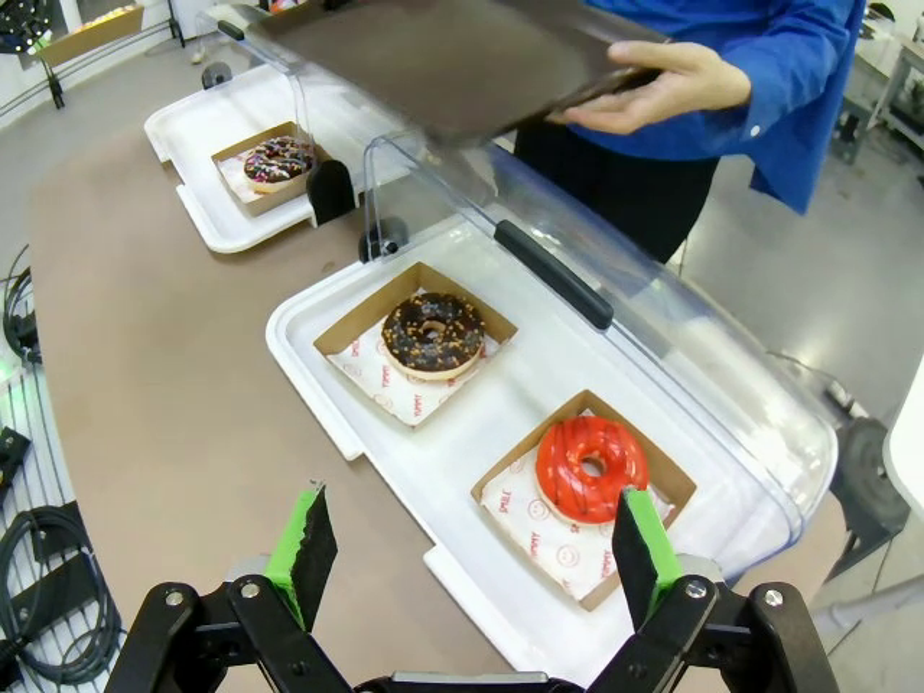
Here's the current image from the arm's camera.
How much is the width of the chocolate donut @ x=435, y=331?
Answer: The chocolate donut @ x=435, y=331: about 3.6 inches.
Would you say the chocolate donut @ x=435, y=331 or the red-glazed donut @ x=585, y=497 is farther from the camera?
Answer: That's the chocolate donut.
